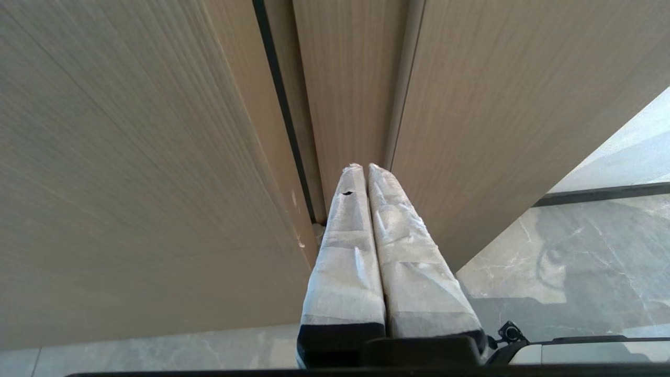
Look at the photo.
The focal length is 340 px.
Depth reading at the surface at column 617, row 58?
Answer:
7.7 inches.
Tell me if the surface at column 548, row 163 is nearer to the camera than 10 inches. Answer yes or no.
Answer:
No.
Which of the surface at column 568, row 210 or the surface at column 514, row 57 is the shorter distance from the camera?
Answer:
The surface at column 514, row 57.
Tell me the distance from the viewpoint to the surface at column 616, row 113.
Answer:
9.6 inches.
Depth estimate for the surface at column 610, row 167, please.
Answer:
27.2 inches.
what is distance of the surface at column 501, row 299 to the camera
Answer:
27.4 inches.
